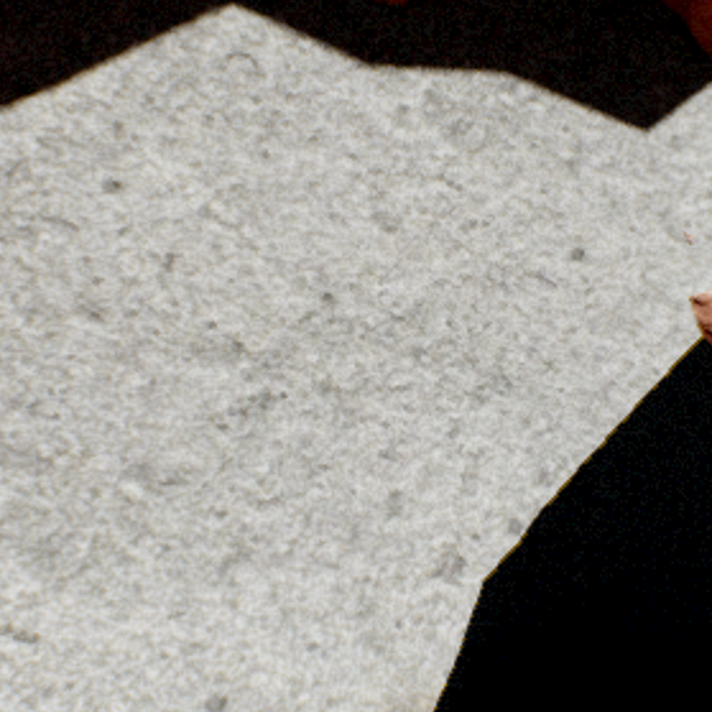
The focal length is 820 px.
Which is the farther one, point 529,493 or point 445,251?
point 445,251

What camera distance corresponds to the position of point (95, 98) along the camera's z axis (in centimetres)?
829

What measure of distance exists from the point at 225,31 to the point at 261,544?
527 centimetres

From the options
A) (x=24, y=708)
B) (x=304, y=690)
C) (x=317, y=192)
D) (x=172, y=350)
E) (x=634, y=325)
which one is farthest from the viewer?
(x=634, y=325)

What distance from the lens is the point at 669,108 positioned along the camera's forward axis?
10279mm

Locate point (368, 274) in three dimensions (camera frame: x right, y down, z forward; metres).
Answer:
(0.17, -0.84, 8.51)

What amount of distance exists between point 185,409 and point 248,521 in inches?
46.7

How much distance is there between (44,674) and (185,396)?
8.30 ft

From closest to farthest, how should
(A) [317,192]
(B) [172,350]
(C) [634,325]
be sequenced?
(B) [172,350]
(A) [317,192]
(C) [634,325]

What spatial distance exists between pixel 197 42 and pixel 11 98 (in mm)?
1885

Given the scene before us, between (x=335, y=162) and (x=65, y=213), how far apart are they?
2.71 m

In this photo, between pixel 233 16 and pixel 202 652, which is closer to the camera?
pixel 202 652

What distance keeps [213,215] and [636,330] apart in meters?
4.86

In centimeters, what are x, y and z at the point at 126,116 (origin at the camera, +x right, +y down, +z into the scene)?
(-220, -235, 831)

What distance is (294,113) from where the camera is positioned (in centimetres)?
875

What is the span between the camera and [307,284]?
27.2 feet

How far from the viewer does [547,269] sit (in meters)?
9.13

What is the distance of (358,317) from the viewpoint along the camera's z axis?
328 inches

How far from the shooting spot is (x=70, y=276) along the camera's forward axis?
308 inches

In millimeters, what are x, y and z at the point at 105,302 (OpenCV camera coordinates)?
(-2252, -488, 7795)

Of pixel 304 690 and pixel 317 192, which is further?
pixel 317 192

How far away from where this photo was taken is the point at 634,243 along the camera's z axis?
9525 millimetres

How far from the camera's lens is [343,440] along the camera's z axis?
7944mm
